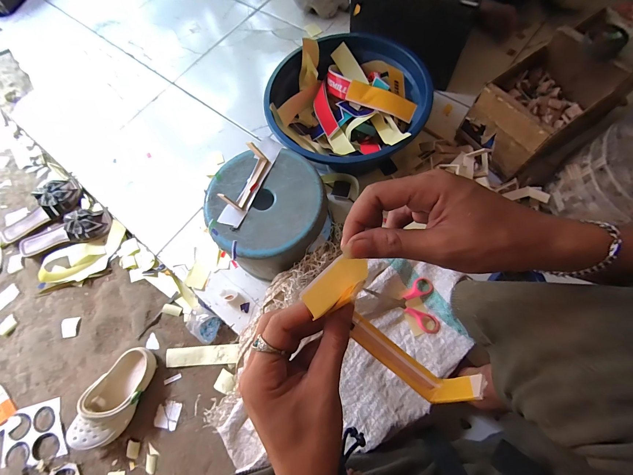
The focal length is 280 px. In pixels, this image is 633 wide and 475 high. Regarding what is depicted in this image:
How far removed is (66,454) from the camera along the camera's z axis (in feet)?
2.200

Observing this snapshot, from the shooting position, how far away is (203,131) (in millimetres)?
768

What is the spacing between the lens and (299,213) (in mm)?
494

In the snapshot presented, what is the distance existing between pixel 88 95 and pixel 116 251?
1.637ft

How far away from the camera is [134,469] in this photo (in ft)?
2.203

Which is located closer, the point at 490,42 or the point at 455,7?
the point at 455,7

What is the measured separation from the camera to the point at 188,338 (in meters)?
0.720

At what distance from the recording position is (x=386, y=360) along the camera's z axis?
23.0 centimetres

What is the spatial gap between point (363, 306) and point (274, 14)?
0.958 meters

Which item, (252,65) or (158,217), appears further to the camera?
(252,65)

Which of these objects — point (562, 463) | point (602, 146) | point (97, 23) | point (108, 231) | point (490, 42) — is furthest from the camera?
point (97, 23)

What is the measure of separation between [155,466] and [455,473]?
2.244ft

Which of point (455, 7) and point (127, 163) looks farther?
point (127, 163)

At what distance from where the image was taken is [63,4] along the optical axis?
1.035 m

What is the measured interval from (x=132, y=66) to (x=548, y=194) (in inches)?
46.82

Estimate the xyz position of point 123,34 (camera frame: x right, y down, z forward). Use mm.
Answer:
(-649, -682, 932)

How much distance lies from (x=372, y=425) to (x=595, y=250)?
36.4cm

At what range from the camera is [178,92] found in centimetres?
83.5

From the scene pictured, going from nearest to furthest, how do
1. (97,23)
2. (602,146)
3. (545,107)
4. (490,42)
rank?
(602,146) → (545,107) → (490,42) → (97,23)

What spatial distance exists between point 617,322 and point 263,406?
0.237m

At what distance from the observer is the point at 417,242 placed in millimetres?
189

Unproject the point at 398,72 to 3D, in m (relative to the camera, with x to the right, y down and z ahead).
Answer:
(0.184, -0.370, 0.622)

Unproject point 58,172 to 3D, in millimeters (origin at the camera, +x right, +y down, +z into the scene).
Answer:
(-809, -203, 869)
